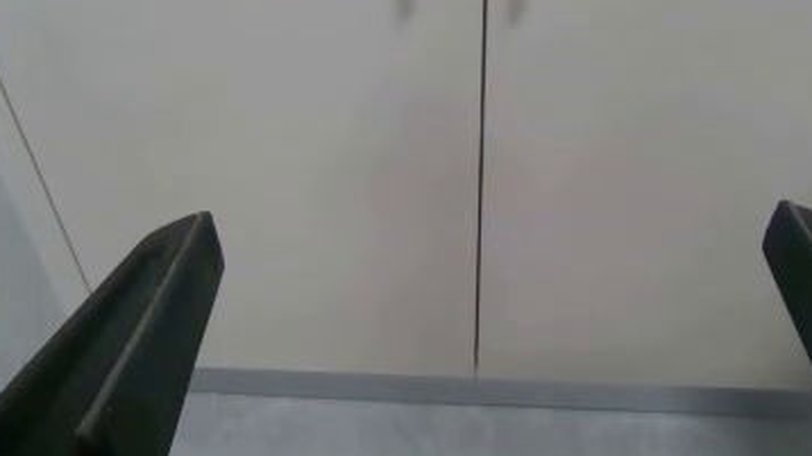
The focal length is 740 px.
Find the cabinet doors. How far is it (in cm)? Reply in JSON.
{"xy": [468, 98], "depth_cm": 60.6}
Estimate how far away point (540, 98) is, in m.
0.601
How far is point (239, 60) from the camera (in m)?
0.594
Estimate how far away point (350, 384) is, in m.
0.949
